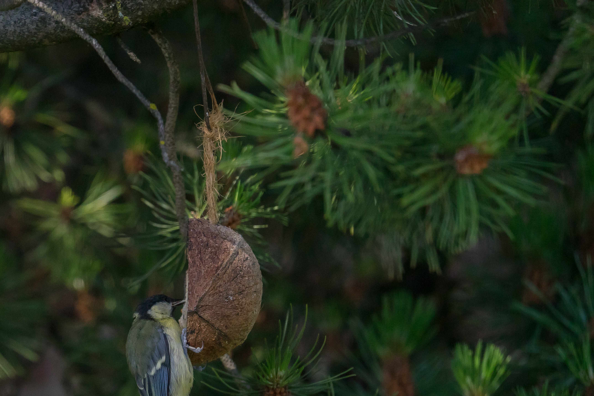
[request] In this image, is the brown coconut husk over 200 centimeters away from the camera?
(A) Yes (B) No
[reply] B
[request] In this image, is the pine cone @ (305, 109) over 120 centimeters away from the camera?
(A) No (B) Yes
[reply] A
[request] In this image, is the point at (22, 322) over 49 centimeters away from the camera?
(A) Yes (B) No
[reply] A
[request] In this image, is the point at (107, 20) over 48 centimeters away from the camera?
(A) Yes (B) No
[reply] A
[request] In this image, is the point at (584, 298) over 50 centimeters away from the camera?
(A) Yes (B) No
[reply] A
[request] In this image, is the point at (163, 368) over 170 centimeters away from the camera?
(A) No (B) Yes
[reply] A
[request] If I drew a straight line from the brown coconut husk @ (219, 289) to the pine cone @ (305, 109), how long would it be?
(A) 10.1 centimeters (B) 6.6 centimeters (C) 15.3 centimeters (D) 23.1 centimeters
[reply] C
